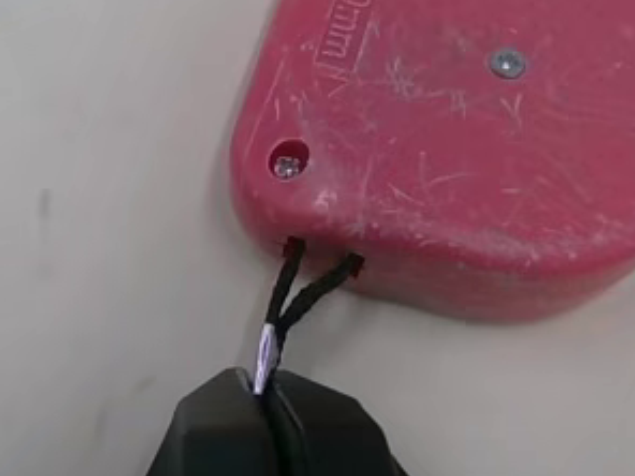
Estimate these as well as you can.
The red D-shaped plastic tape measure @ column 481, row 93 appears at a camera distance of 0.11 m.
In camera coordinates, the spot at pixel column 114, row 305 has a depth of 0.11 m.
Between the spot at pixel column 80, row 339 and the spot at pixel column 228, row 69, the one that lies farther from the camera is the spot at pixel column 228, row 69.
The distance of the red D-shaped plastic tape measure @ column 481, row 93 from the spot at pixel column 228, row 69 is about 0.04 m.
The distance from the spot at pixel column 578, row 447 to the spot at pixel column 114, row 305 is 0.06 m.
The spot at pixel column 578, row 447 lies at roughly 0.11 m from the camera.
